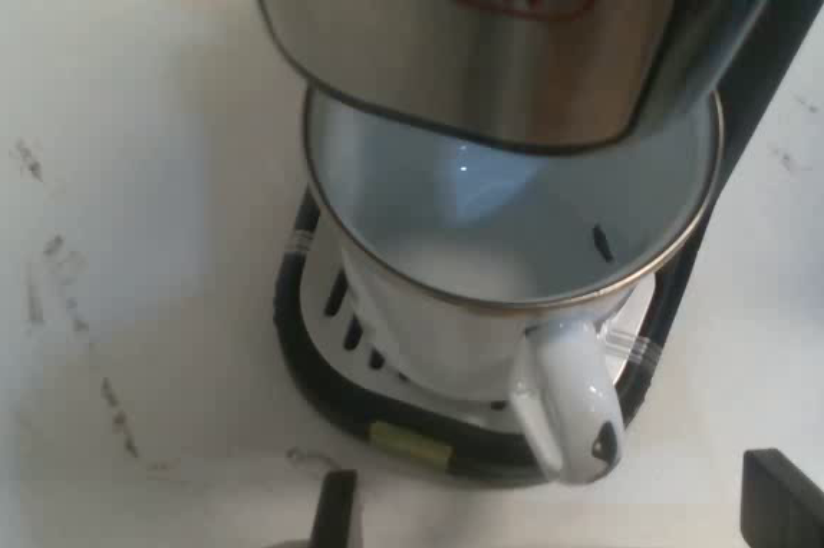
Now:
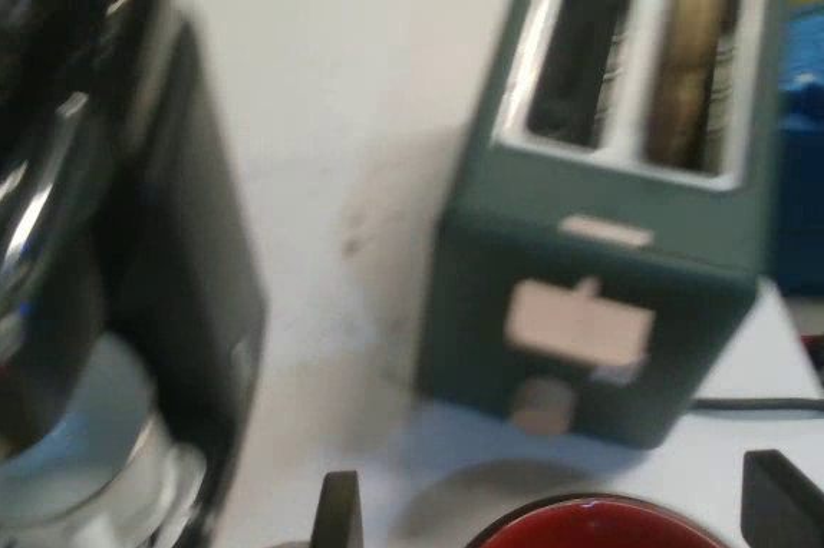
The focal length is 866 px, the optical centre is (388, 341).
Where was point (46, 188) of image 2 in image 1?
out of view
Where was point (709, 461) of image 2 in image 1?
out of view
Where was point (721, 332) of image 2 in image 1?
out of view
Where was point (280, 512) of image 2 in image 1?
[750, 377]
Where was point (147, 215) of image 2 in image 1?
out of view
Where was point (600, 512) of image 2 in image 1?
out of view
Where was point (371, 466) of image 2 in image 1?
out of view
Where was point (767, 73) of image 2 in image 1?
out of view
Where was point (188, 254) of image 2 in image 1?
out of view
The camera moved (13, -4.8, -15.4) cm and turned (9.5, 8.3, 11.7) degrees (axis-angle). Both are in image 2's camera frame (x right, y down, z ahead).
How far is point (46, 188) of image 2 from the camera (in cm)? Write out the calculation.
Match in image 1: out of view, so can't triangulate
Depth: about 25.7 cm
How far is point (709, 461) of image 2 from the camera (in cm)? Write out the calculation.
Match in image 1: out of view, so can't triangulate
Depth: about 45.5 cm
